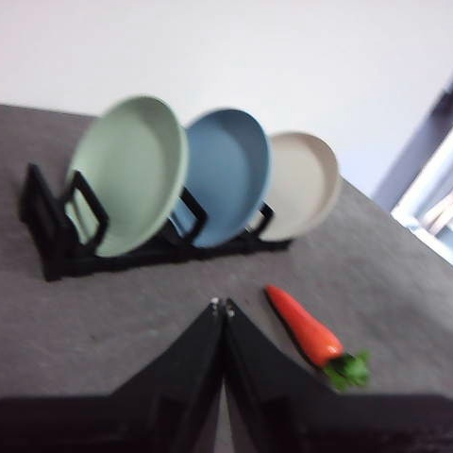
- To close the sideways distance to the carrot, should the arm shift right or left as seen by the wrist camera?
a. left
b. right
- b
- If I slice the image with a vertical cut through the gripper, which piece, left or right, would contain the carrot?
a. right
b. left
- a
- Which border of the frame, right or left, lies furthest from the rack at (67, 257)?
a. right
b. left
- a
